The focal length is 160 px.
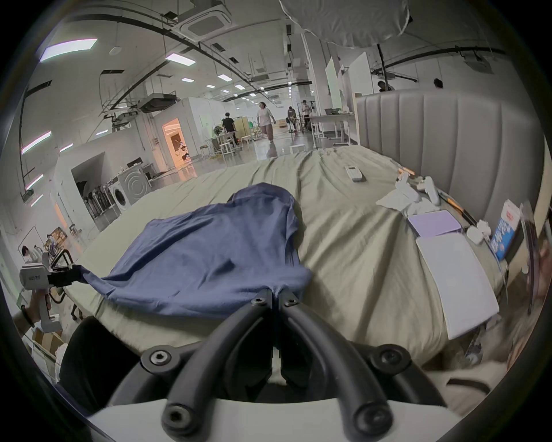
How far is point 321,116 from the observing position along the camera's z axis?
9.017 ft

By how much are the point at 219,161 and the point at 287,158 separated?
4.30 meters

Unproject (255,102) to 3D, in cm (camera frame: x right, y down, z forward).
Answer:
(-95.6, -538.4, 610.9)

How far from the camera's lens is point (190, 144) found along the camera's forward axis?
6.26 metres

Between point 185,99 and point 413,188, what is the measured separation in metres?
8.29

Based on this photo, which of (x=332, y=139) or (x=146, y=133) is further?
(x=146, y=133)

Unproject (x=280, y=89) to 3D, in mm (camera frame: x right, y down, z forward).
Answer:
(176, -5896, 5770)

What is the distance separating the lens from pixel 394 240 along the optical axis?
282mm

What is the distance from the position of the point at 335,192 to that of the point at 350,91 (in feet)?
12.15

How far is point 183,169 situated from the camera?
5.43 m

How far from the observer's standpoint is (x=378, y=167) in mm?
598

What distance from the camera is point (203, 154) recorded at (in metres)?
6.14

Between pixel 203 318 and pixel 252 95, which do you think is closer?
pixel 203 318

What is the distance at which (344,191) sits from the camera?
48.5cm

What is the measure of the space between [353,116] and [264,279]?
11.826 feet

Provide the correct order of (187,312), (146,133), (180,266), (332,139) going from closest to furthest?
1. (187,312)
2. (180,266)
3. (332,139)
4. (146,133)

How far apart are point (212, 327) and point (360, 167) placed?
2.458 ft

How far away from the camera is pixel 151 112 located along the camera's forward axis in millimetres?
5173

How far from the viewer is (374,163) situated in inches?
24.94

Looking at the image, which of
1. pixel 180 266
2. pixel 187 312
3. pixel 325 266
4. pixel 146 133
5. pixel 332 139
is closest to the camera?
pixel 187 312

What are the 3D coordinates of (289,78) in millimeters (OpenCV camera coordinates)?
(613, -6523, 5586)

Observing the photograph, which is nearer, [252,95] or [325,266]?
[325,266]

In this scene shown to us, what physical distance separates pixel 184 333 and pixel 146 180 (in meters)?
3.24
